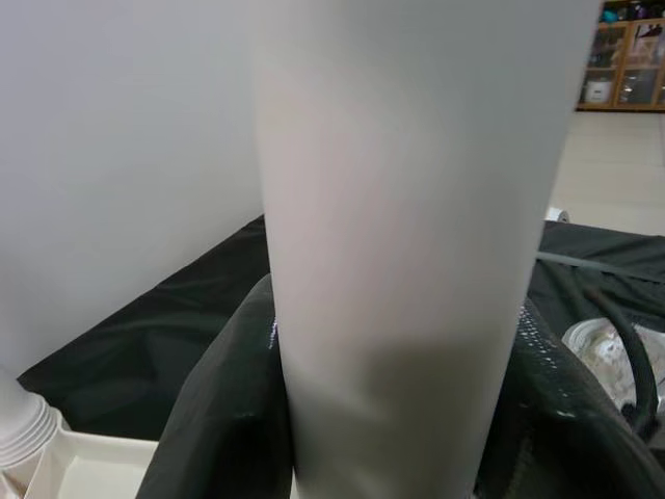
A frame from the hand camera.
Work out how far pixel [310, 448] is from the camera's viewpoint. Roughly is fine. 6 cm
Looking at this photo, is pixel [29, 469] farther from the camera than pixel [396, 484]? yes
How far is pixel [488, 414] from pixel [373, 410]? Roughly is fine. 2 cm
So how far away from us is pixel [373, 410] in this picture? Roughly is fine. 6 cm
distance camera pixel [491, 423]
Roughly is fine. 6 cm
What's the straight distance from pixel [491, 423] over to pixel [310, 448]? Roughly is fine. 3 cm
